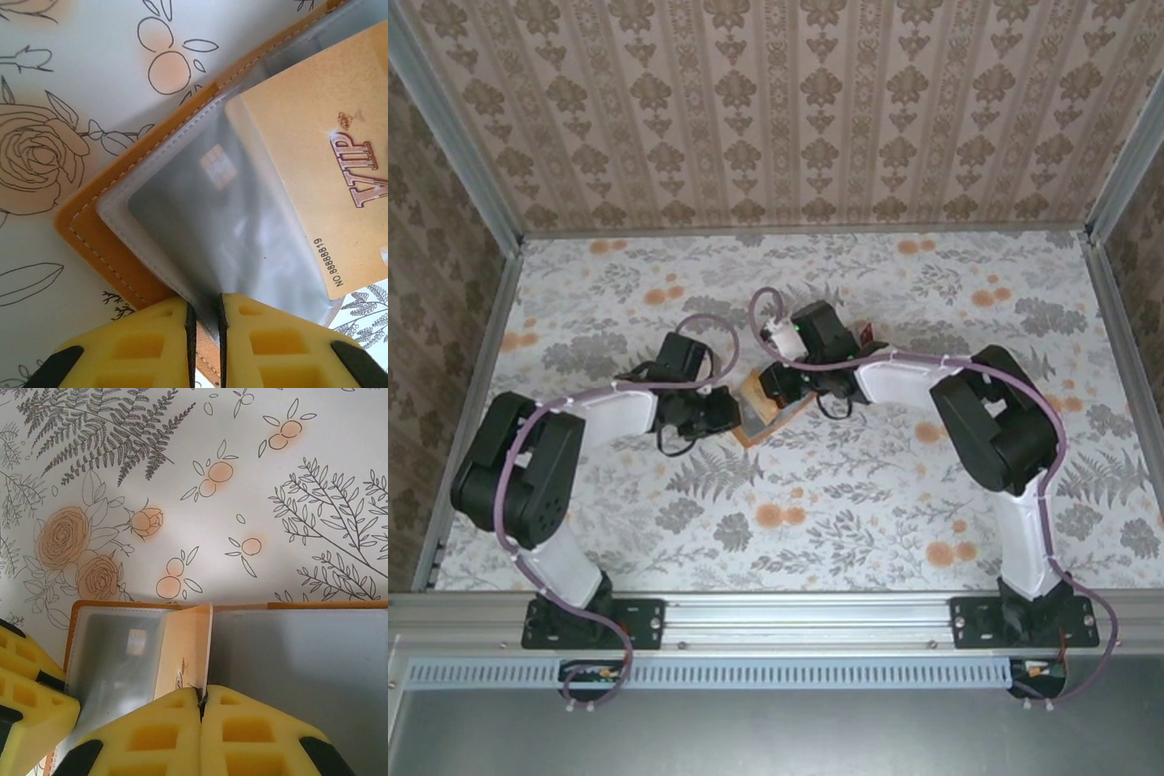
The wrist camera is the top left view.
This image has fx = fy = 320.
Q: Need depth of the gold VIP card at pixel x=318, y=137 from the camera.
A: The gold VIP card at pixel x=318, y=137 is at a depth of 8.7 cm.
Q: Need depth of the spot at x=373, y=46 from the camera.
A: The spot at x=373, y=46 is at a depth of 7.2 cm.
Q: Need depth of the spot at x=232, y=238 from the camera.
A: The spot at x=232, y=238 is at a depth of 9.3 cm.
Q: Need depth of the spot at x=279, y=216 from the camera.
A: The spot at x=279, y=216 is at a depth of 9.8 cm.
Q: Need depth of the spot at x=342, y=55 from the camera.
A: The spot at x=342, y=55 is at a depth of 7.5 cm.
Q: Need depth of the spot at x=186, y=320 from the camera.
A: The spot at x=186, y=320 is at a depth of 7.6 cm.
